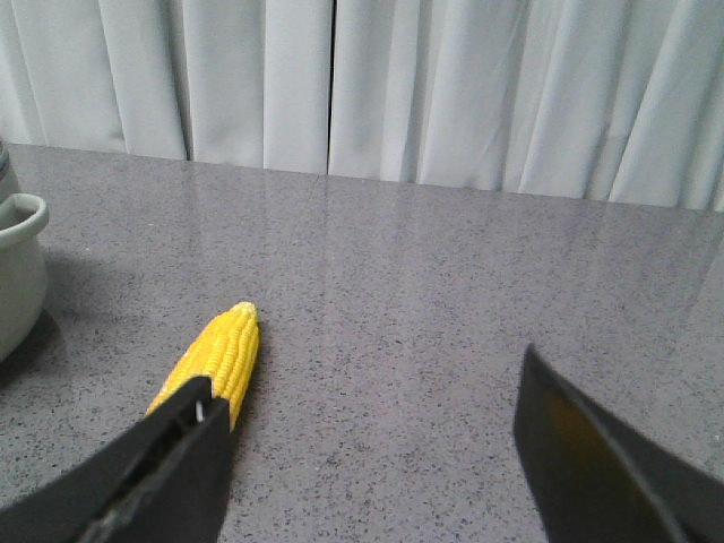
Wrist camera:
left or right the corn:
Left.
